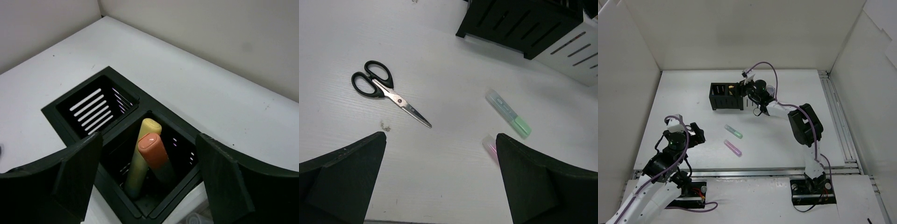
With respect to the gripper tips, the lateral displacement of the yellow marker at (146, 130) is 0.002 meters left.
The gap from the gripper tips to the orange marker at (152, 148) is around 0.023 meters.
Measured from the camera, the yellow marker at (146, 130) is 0.192 meters away.
